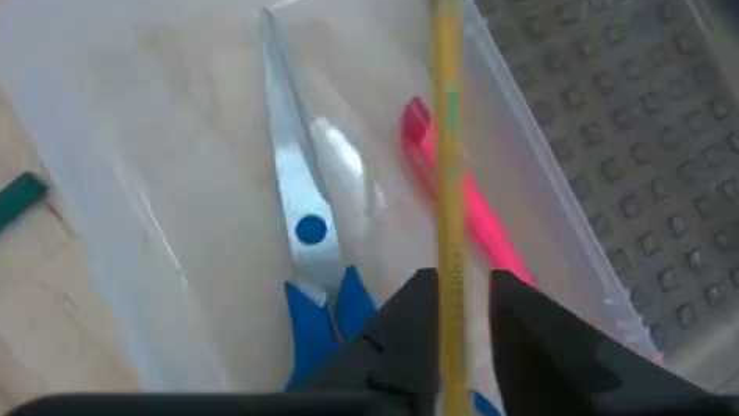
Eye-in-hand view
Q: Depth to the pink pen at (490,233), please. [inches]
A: 6.9 in
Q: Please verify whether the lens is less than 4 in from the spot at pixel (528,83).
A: No
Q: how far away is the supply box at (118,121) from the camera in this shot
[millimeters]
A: 173 mm
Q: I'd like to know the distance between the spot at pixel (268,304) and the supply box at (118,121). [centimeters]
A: 7.8 cm
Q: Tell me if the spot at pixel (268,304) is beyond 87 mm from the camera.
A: Yes
